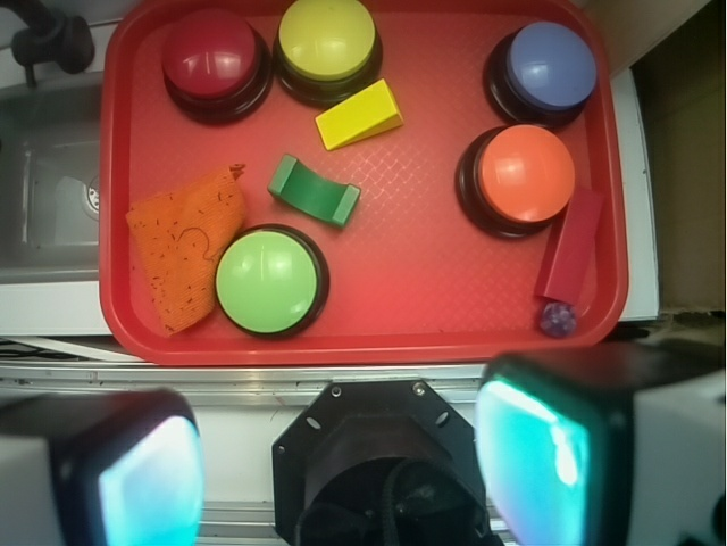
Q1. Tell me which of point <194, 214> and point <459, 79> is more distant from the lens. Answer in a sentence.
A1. That would be point <459, 79>.

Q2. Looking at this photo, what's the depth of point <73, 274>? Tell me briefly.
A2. Estimated at 293 millimetres.

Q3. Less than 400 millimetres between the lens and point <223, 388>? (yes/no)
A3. Yes.

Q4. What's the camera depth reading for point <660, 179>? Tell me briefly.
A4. Looks like 298 millimetres.

